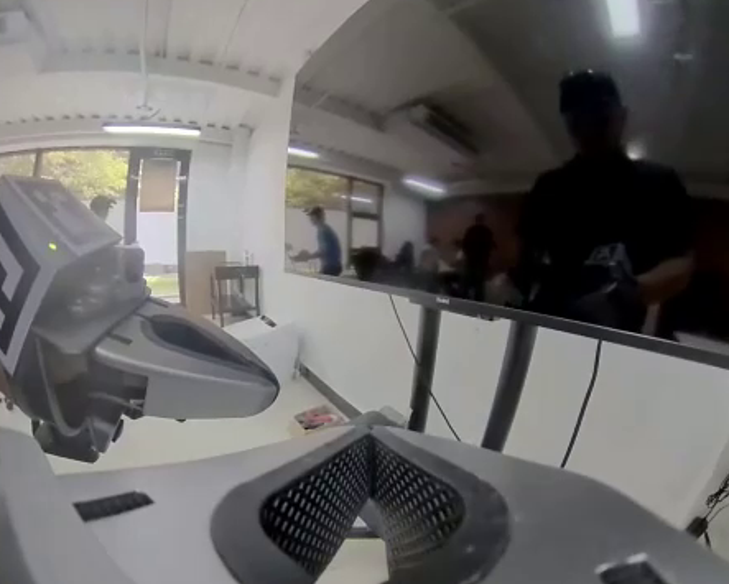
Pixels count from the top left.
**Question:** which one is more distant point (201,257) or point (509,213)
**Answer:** point (201,257)

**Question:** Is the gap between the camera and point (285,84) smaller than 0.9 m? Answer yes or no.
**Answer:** no

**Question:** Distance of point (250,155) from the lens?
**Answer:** about 2.95 m

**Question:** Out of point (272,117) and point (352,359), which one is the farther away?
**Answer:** point (272,117)

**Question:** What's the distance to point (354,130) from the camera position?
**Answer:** about 0.47 m

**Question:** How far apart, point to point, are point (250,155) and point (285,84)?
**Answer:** about 1.15 m

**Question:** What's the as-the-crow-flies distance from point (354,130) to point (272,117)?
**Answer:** about 2.69 m

